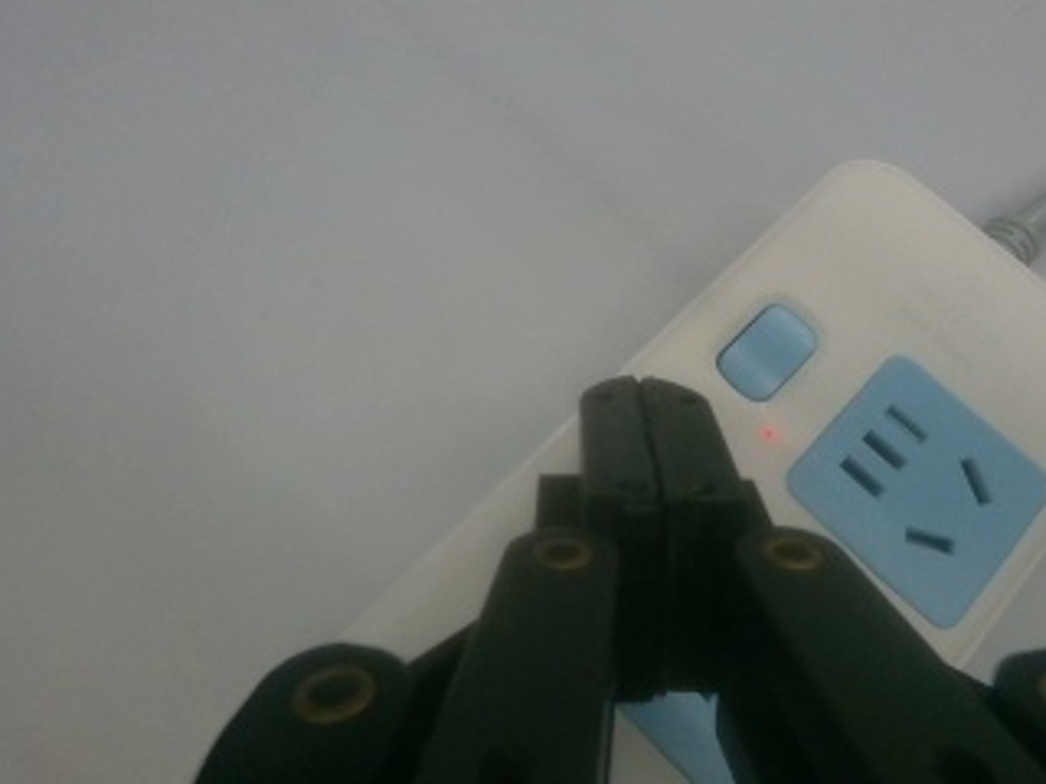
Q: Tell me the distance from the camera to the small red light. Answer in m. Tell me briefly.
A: 0.117 m.
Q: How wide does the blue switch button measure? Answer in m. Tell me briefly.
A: Maybe 0.011 m.
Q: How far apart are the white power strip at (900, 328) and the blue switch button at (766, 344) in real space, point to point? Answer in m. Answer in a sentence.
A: My estimate is 0.025 m.
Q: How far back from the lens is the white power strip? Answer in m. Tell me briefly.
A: Around 0.125 m.
